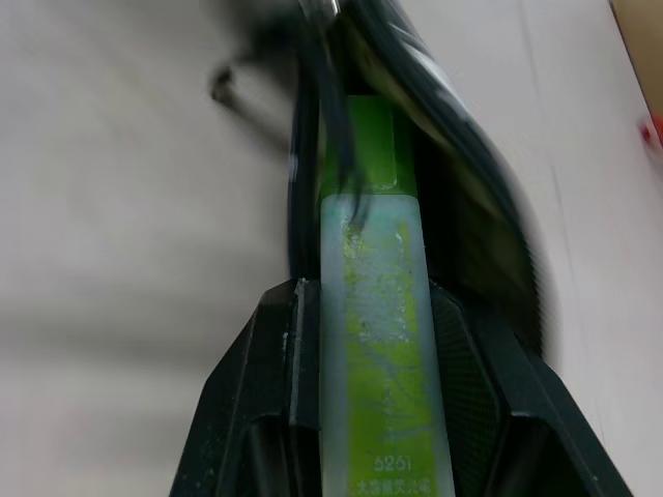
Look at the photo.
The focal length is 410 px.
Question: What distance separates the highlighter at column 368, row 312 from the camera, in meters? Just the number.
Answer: 0.08

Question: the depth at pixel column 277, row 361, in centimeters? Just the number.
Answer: 7

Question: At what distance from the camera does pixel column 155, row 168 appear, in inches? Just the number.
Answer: 6

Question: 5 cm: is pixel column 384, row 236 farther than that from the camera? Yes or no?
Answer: yes

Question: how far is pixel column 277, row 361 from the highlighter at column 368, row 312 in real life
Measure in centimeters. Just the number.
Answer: 2

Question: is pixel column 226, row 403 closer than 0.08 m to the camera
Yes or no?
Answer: yes

